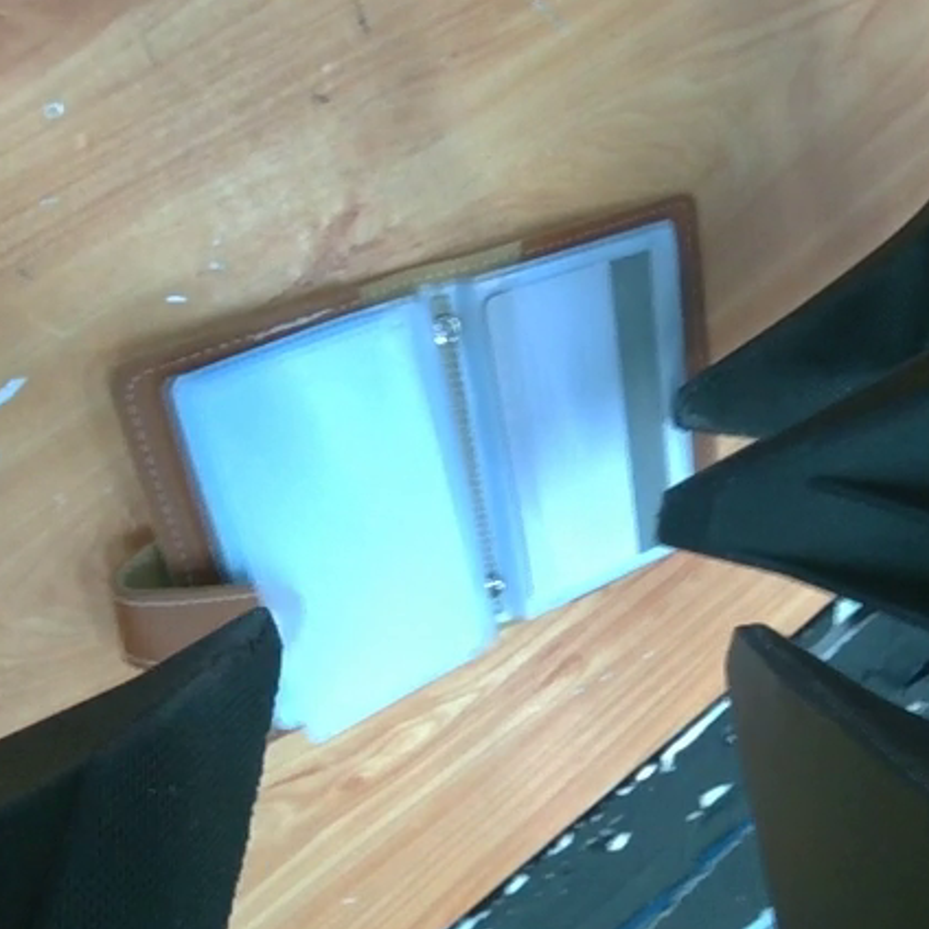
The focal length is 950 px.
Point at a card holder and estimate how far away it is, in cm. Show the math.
Location: (413, 454)
Opposite edges: (129, 568), (668, 422)
Span in pixels = sqrt((668 - 129)**2 + (568 - 422)**2) = 558 px
Actual span ~ 14.4 cm
Distance = focal length * actual span / span in pixels = 950 * 14.4 / 558 = 24.5 cm
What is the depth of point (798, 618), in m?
0.345
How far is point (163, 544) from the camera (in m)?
0.204
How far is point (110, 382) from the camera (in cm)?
19.3
